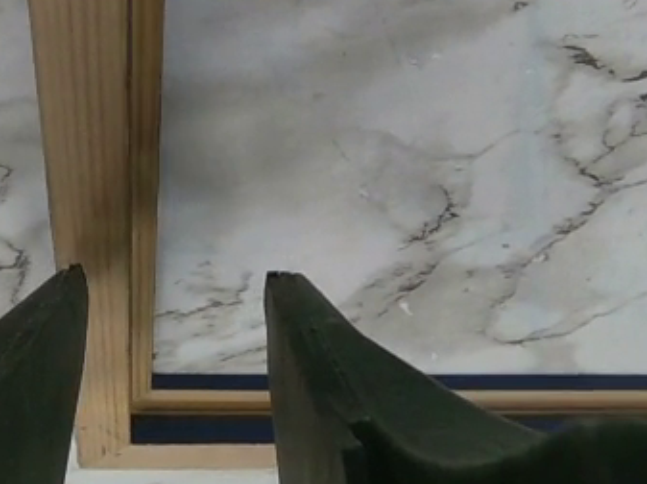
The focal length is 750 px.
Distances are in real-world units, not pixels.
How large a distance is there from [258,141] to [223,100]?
0.013 metres

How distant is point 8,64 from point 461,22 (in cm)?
8.7

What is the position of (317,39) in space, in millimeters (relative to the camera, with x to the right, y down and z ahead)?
(-1, -39, 144)

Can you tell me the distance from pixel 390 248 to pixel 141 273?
6.1cm

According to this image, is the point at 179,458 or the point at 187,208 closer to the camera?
the point at 187,208

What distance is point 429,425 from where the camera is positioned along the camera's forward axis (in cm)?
7.8

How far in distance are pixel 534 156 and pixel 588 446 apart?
0.477ft

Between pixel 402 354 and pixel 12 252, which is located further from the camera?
pixel 402 354

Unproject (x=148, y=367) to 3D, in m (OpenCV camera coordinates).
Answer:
(-0.048, 0.035, 0.204)

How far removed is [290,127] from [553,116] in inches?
2.21

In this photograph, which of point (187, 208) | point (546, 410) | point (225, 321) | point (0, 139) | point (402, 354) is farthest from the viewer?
point (546, 410)

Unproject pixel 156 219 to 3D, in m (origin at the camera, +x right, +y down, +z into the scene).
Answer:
(-0.038, -0.005, 0.169)

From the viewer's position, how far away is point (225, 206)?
172mm

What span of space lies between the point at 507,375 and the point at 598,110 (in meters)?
0.099

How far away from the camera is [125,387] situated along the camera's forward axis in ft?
0.621

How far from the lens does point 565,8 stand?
14.7 centimetres

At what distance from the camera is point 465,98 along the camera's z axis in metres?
0.159

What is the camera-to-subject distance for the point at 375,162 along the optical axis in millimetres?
169

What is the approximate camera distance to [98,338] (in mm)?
174

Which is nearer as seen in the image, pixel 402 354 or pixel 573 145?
pixel 573 145

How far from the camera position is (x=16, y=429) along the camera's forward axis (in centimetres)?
8.5

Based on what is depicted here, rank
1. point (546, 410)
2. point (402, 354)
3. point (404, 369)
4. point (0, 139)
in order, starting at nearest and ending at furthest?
point (404, 369) < point (0, 139) < point (402, 354) < point (546, 410)

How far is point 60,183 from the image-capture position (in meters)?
0.144
